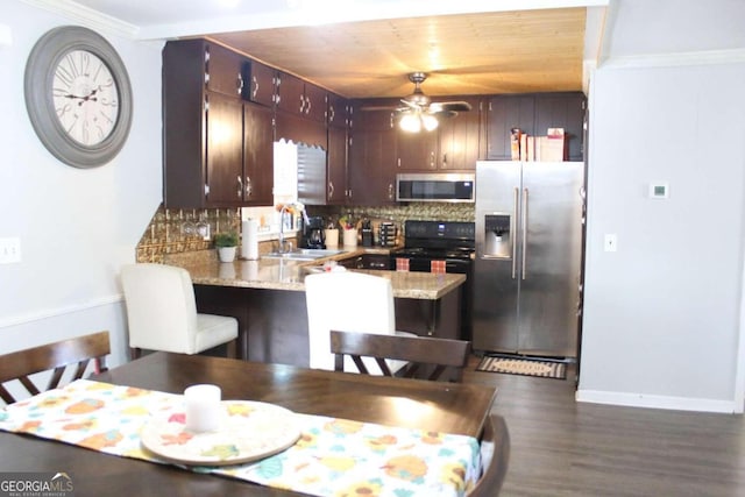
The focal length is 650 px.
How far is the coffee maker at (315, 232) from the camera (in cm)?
619.1
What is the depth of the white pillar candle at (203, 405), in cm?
154.2
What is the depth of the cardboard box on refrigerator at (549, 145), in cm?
554.9
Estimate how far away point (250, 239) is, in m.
4.930
